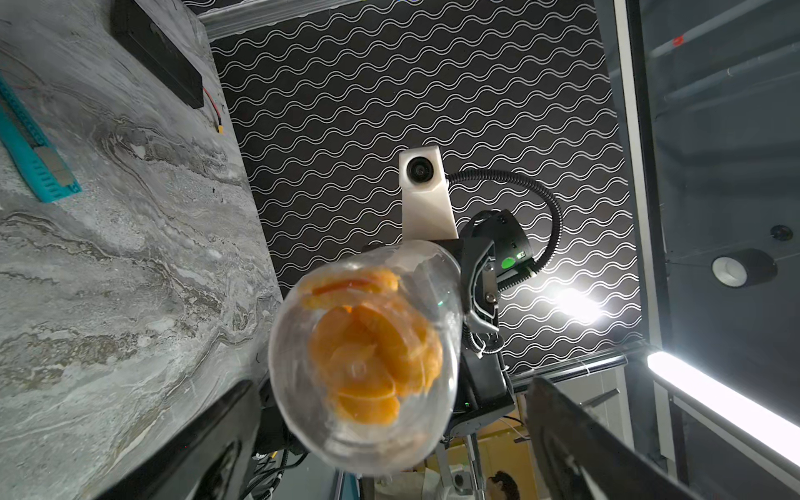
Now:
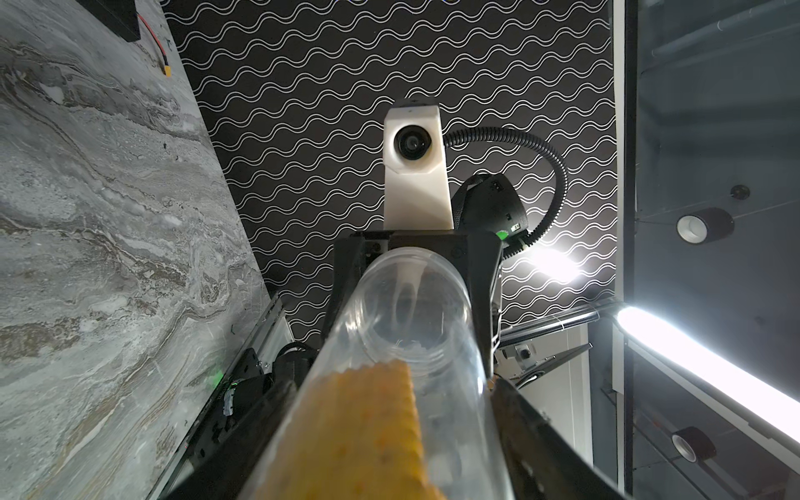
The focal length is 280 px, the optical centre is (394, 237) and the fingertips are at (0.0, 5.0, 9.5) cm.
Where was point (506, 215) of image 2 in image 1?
[511, 244]
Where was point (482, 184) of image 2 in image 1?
[490, 219]
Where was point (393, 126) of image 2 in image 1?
[404, 158]
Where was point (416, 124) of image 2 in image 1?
[421, 156]
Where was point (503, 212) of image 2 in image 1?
[510, 242]
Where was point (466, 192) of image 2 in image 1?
[475, 226]
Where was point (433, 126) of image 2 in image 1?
[434, 156]
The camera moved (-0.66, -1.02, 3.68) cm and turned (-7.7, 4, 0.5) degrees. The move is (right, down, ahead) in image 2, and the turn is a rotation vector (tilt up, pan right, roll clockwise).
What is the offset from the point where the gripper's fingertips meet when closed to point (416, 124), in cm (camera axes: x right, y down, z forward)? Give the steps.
In image 1: (421, 156)
Lens distortion: small, but non-square pixels can throw off triangulation
Depth ≈ 17.0 cm
Right of the camera ≈ 1.3 cm
Down from the camera ≈ -6.4 cm
From the fingertips = (right, down, depth) − fingertips = (1.3, -6.4, 17.0) − (0.0, 5.0, 9.5) = (1.3, -11.4, 7.5) cm
Between the fingers? no
